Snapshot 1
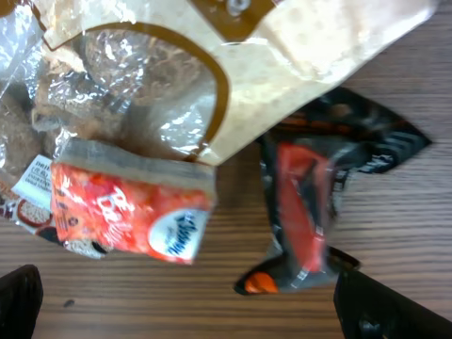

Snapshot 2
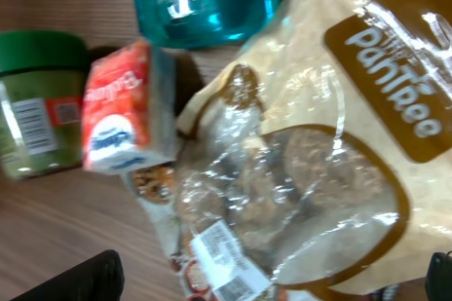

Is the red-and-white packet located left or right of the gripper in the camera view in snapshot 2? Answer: left
